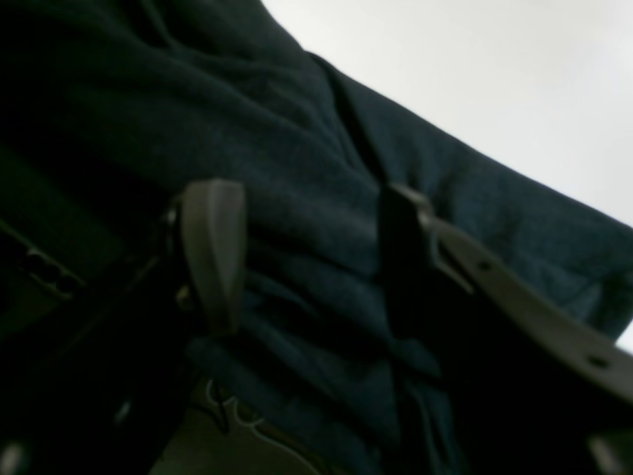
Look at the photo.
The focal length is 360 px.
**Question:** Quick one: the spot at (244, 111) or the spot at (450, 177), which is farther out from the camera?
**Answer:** The spot at (450, 177).

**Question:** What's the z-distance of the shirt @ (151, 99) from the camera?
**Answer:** 14 centimetres.

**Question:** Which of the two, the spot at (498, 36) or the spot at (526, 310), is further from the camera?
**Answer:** The spot at (498, 36).

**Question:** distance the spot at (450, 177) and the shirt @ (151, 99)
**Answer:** 14 centimetres.

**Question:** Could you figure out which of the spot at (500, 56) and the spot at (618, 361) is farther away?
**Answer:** The spot at (500, 56).

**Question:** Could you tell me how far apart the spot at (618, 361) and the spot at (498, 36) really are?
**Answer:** 24 centimetres.

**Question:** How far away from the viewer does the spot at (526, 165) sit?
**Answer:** 21 centimetres.

